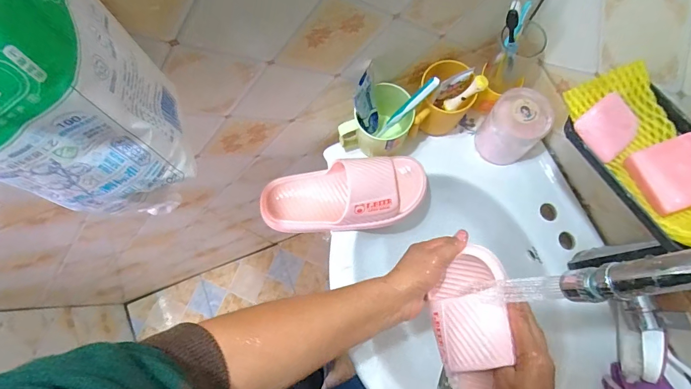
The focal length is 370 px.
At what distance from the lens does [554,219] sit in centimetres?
58.6

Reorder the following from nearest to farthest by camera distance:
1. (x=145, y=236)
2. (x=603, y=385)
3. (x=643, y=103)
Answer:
(x=643, y=103) < (x=603, y=385) < (x=145, y=236)

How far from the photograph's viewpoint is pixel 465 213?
0.651 m

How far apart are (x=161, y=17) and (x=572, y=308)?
2.048ft

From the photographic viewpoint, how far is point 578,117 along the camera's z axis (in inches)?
14.99

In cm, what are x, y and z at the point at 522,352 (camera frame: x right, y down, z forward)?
(19.1, 17.1, 40.2)

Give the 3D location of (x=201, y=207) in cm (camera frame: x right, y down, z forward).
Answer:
(-28.1, 2.6, 72.7)

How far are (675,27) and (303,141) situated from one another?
1.599 ft

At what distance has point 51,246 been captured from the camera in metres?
0.627

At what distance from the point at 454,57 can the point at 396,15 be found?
16.8 centimetres

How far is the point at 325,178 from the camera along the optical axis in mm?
588

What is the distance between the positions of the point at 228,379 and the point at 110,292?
1.011m

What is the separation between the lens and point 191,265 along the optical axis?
3.864 feet

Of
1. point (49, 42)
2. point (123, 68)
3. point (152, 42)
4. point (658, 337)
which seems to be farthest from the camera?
point (658, 337)

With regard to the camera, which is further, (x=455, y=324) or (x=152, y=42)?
(x=455, y=324)

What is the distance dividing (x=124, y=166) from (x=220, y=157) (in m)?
0.314

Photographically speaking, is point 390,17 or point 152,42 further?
point 390,17

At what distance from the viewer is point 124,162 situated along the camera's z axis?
9.82 inches

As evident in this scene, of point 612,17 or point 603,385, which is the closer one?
point 612,17

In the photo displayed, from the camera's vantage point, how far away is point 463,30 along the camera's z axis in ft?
1.621

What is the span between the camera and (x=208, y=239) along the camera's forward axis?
945mm

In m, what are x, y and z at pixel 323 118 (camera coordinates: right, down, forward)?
(-0.035, -0.118, 0.582)

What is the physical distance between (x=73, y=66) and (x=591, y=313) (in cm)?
65.3
